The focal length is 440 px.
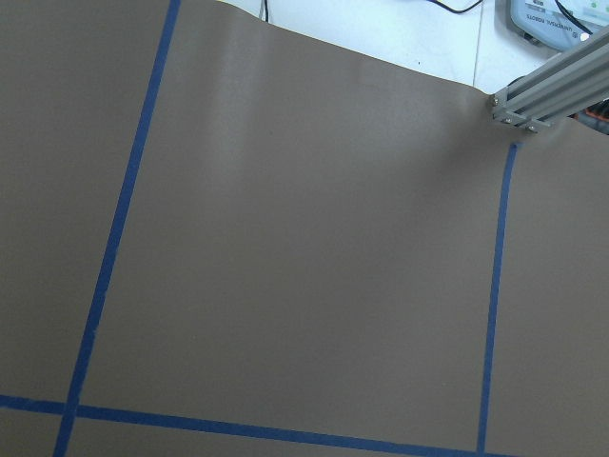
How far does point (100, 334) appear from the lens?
1.259 ft

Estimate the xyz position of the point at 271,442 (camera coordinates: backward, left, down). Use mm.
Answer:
(-408, 31, 195)

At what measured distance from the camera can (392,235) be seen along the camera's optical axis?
0.47 meters

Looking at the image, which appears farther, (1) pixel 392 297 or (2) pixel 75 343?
(1) pixel 392 297

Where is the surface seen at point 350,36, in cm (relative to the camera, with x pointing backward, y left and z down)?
(-60.0, -6.2, -26.3)

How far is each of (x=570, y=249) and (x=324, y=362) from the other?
12.82 inches

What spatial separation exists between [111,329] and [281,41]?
0.33 meters

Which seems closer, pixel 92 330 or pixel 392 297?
pixel 92 330

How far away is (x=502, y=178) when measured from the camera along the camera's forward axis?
1.672 ft

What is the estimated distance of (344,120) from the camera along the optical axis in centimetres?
46.8

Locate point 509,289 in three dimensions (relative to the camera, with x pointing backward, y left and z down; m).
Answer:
(-0.494, -0.228, 0.066)

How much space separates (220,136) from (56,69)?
15.7 cm

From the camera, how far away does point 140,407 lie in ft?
1.26

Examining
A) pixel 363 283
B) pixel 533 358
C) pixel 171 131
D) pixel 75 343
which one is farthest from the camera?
pixel 533 358

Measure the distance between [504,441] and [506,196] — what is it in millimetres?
267

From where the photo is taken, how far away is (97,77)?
0.41 m

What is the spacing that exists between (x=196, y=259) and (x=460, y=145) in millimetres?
315

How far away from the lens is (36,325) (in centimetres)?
37.2

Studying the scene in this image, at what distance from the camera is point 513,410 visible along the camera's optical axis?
0.48 m

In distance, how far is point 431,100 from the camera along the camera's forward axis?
1.633ft

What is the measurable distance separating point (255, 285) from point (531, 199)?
337mm

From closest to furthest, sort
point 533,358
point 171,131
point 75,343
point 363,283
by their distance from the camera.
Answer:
1. point 75,343
2. point 171,131
3. point 363,283
4. point 533,358
